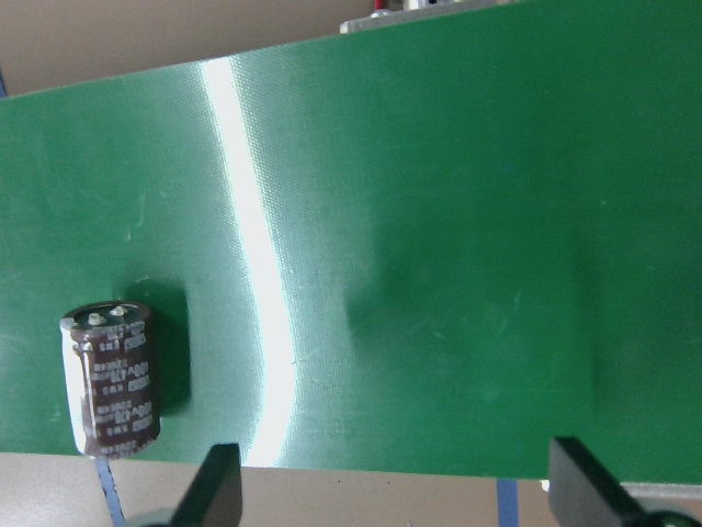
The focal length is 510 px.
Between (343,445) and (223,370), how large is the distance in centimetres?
5.2

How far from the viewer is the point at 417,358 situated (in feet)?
0.555

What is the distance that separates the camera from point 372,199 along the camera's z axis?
0.519 ft

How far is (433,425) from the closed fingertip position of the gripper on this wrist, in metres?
0.021

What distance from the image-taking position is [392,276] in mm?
164

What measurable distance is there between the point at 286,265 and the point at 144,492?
0.769 feet

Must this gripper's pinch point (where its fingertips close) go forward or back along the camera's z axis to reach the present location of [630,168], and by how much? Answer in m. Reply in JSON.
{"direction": "back", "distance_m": 0.020}

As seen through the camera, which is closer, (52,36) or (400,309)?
(400,309)

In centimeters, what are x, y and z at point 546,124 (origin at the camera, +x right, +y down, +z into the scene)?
(5.3, -3.8, 14.1)

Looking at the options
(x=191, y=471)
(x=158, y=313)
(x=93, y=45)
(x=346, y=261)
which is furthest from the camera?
(x=191, y=471)

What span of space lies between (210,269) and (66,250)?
59mm

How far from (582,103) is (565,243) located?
0.039 metres

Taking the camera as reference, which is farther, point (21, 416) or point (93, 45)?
point (93, 45)

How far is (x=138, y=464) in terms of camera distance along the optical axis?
0.313 m

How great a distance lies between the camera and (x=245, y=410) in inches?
7.49

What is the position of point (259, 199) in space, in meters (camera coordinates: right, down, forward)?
(-0.032, -0.020, 0.167)

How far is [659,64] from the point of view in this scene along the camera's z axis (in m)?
0.132

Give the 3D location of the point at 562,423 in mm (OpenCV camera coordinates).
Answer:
(66, 53, 163)

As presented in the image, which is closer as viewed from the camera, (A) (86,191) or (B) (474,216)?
(B) (474,216)

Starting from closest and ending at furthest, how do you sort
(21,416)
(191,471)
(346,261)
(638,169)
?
(638,169), (346,261), (21,416), (191,471)

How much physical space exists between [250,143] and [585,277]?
0.111m

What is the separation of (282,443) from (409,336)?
0.218 feet

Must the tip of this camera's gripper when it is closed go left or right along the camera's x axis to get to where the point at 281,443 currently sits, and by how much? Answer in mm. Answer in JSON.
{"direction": "left", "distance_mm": 39}

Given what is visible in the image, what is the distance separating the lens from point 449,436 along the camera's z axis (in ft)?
0.569

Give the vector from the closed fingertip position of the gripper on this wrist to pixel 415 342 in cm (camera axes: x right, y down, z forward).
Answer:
(0.8, -3.3, 0.8)

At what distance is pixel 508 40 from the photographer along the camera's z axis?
0.137m

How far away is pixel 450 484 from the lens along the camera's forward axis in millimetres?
266
